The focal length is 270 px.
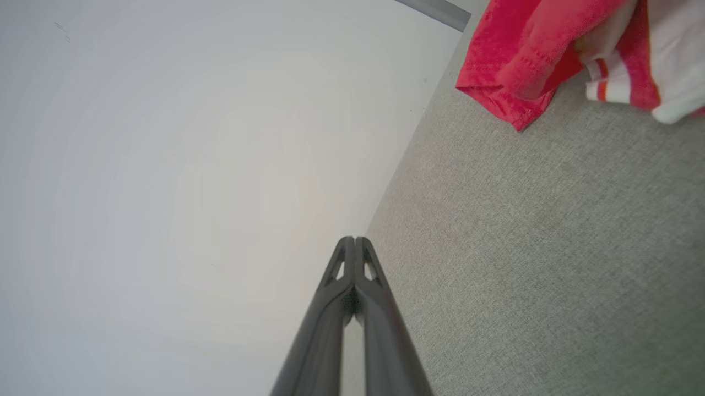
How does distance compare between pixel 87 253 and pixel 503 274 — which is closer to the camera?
pixel 503 274

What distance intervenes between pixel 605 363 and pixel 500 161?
0.14 metres

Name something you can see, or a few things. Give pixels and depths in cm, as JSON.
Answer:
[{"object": "jersey T-shirt", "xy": [524, 49], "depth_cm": 12.8}]

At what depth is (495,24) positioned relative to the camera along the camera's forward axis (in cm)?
19.5

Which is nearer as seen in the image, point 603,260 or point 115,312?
point 603,260

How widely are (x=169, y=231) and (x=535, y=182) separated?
0.67 metres

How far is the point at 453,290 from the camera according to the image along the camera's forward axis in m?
0.22

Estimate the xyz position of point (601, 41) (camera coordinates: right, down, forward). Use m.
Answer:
(0.138, -0.086, 0.142)

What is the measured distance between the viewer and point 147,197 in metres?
0.57

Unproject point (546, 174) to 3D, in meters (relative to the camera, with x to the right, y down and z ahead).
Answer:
(0.122, -0.014, 0.167)

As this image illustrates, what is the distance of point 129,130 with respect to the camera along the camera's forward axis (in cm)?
53.0

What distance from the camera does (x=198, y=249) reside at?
2.010 ft

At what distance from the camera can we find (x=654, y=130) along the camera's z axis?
0.389 ft

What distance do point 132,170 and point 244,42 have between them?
13.74 inches

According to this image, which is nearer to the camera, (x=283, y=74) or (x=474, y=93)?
(x=474, y=93)

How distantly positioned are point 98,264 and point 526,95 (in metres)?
0.83

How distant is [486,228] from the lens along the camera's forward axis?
0.656ft

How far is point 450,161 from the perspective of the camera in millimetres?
268
